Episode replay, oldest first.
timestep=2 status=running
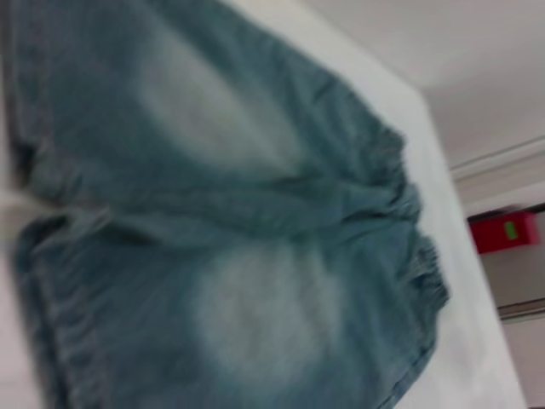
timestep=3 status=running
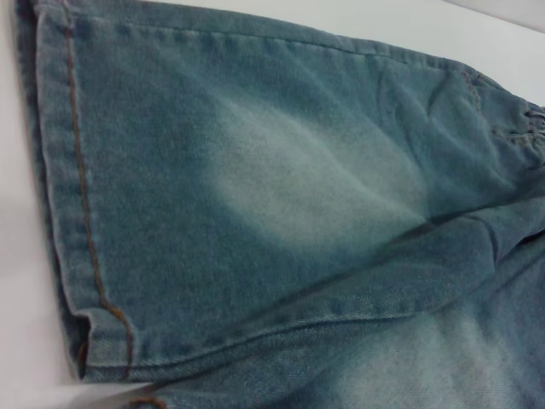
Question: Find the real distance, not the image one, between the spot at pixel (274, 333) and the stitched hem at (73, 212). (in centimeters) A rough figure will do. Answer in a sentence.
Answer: I get 9 cm.

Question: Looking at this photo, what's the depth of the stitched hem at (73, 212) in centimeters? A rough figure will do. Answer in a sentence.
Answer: It's roughly 21 cm from the lens.

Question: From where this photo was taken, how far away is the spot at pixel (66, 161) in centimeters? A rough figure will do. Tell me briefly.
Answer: Roughly 21 cm from the viewpoint.

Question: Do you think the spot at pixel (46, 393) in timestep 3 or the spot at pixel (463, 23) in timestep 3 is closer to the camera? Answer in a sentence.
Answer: The spot at pixel (46, 393) in timestep 3 is closer to the camera.

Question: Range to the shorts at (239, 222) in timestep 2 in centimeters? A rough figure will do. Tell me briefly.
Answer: 29 cm or so.

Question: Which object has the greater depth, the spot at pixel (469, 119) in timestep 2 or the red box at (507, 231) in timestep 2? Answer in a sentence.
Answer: The red box at (507, 231) in timestep 2 is further.

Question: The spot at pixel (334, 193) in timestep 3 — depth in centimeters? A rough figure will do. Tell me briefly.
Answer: Estimated at 29 cm.

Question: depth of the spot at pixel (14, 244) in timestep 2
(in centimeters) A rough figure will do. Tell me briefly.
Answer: Depth: 21 cm.

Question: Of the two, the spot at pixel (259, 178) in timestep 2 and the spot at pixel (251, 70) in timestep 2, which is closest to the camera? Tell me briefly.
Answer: The spot at pixel (259, 178) in timestep 2.

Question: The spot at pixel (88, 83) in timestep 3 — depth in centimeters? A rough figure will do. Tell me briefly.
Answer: About 24 cm from the camera.

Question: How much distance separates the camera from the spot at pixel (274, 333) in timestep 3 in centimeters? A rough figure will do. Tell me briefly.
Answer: 21 cm or so.

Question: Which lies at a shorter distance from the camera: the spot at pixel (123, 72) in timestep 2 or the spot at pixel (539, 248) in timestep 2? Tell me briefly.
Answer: Going with the spot at pixel (123, 72) in timestep 2.

